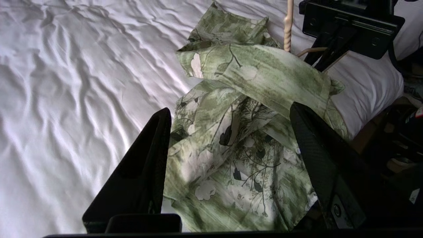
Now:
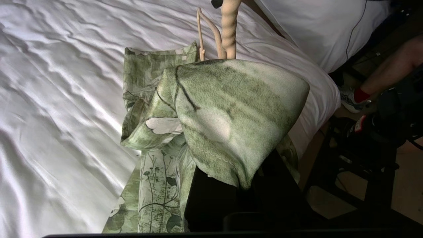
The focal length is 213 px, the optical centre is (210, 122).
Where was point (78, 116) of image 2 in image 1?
[161, 84]
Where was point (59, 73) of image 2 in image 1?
[147, 50]
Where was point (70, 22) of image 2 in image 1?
[154, 8]
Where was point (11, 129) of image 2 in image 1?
[116, 91]
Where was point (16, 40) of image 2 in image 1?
[117, 23]
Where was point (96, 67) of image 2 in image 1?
[174, 46]
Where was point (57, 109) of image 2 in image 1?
[146, 78]
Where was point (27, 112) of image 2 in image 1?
[126, 78]
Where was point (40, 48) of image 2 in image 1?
[133, 29]
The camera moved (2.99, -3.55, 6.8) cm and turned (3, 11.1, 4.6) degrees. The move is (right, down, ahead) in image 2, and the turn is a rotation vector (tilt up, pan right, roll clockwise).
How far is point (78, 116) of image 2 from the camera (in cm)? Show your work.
Match in image 1: (161, 84)
Lens distortion: small
With the camera's turn undone = (161, 84) rotated by (-3, -11.1, -4.6) degrees = (113, 99)
Shift in x = 113 − 78 = 35 px
Pixels from centre = 113 − 210 = -97 px
Depth = (focal length × move right − pixels from centre × move ahead) ÷ shift = (213 × 2.99 − (-97) × 6.8) ÷ 35 = (636.87 − (-659.6)) ÷ 35 = 1296.47 ÷ 35 = 37.0 cm
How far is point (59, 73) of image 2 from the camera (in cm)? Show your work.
Match in image 1: (147, 50)
Lens distortion: small
With the camera's turn undone = (147, 50) rotated by (-3, -11.1, -4.6) degrees = (95, 64)
Shift in x = 95 − 59 = 36 px
Pixels from centre = 95 − 210 = -115 px
Depth = (focal length × move right − pixels from centre × move ahead) ÷ shift = (213 × 2.99 − (-115) × 6.8) ÷ 36 = (636.87 − (-782)) ÷ 36 = 1418.87 ÷ 36 = 39.4 cm
